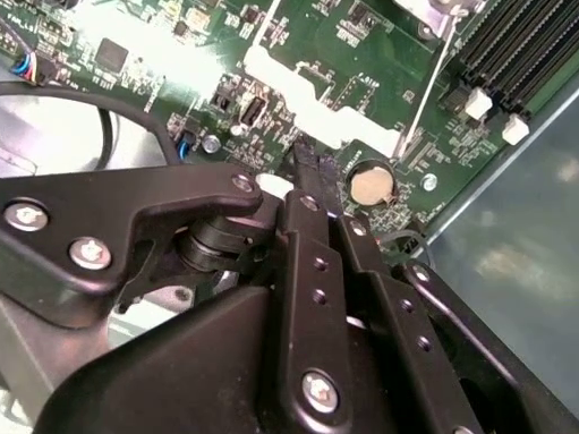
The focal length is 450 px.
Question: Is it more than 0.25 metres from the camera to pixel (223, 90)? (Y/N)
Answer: N

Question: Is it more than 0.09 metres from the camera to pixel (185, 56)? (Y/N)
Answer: Y

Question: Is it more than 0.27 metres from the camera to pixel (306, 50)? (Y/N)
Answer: N

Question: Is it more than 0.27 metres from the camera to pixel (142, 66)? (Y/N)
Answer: N

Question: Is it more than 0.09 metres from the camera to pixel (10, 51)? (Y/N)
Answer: Y

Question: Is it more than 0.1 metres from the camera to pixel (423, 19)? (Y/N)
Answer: Y

